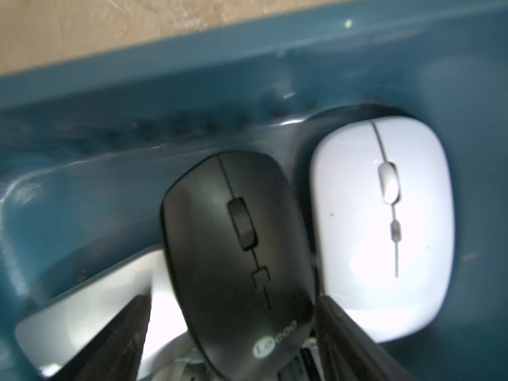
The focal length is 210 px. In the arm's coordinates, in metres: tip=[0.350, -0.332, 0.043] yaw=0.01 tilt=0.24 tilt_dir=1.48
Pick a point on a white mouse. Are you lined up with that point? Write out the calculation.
White mouse: at (382, 199)
Spot straight below the gripper: (234, 305)
Offset right in the picture: about 0.057 m
Offset up in the picture: about 0.046 m
Picture right, in the arm's axes = (cos(yaw), sin(yaw)) = (cos(0.01), sin(0.01)) = (1.000, 0.010)
Picture up, in the arm's axes = (-sin(yaw), cos(yaw)) = (-0.010, 1.000)
Move = offset right * picture right + offset up * picture up = 0.057 * (1.000, 0.010) + 0.046 * (-0.010, 1.000) = (0.057, 0.047) m
Goal = tip + move = (0.350, -0.332) + (0.057, 0.047) = (0.407, -0.285) m
Distance to move = sqrt(0.057^2 + 0.047^2) = 0.074 m
Lined up (within 0.02 m)? 0.074 >= 0.02, so no
